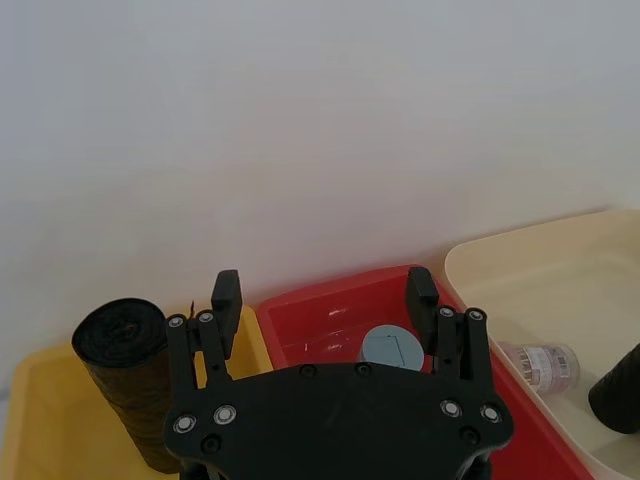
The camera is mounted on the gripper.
How far off is the point at (366,354) from whoever took this picture in cm? Leave out the unit.
=> 31.1
Looking at this photo, would you say the point at (409,69) is nearer to the camera than the point at (521,326)? (Y/N)
=> Y
Estimate how far from the lens the point at (174,264) is. I need it in cm. Leave out the unit.
=> 31.8
Given the point at (487,285) and the point at (88,16), return the one farther from the camera.
=> point at (487,285)
distance from camera to the point at (476,105) in cm? Leave out the unit.
=> 35.3
How far would I have to move to get from the point at (174,264) to the point at (409,69) in a straight line in cm? Leave out the unit.
=> 24.3
